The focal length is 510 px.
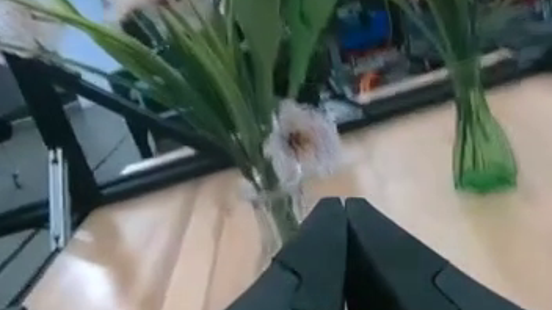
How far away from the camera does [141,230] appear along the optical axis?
66.1cm

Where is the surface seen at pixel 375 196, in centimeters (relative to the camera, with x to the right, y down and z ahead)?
(10.8, 4.4, 54.4)

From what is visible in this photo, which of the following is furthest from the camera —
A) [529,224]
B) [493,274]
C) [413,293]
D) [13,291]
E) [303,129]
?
[13,291]

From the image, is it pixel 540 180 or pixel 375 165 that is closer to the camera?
pixel 540 180

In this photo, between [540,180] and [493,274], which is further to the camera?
[540,180]

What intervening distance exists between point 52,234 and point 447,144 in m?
0.538

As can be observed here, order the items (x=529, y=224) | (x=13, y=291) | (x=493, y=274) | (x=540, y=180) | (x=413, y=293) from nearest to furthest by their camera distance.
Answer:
(x=413, y=293) < (x=493, y=274) < (x=529, y=224) < (x=540, y=180) < (x=13, y=291)

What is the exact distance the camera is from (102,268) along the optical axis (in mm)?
594

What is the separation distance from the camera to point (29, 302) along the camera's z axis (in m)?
0.569

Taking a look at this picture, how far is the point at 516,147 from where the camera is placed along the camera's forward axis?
1.784ft

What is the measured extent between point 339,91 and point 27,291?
0.538 m

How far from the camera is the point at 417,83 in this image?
833mm

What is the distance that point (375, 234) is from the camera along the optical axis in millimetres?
85

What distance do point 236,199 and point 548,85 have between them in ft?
1.510

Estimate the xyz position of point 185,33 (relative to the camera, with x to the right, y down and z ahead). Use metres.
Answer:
(-0.035, -0.047, 0.194)

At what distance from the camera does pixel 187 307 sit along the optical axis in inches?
18.14

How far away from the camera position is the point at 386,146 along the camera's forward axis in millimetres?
667

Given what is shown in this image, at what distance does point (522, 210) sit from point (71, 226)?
602 millimetres

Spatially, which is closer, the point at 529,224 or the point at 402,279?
the point at 402,279

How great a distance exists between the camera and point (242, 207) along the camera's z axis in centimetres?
62.9

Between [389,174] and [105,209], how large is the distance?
44.5 cm

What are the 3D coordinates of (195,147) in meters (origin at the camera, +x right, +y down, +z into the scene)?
(-0.126, -0.012, 0.801)

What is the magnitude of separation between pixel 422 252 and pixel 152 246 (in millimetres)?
559
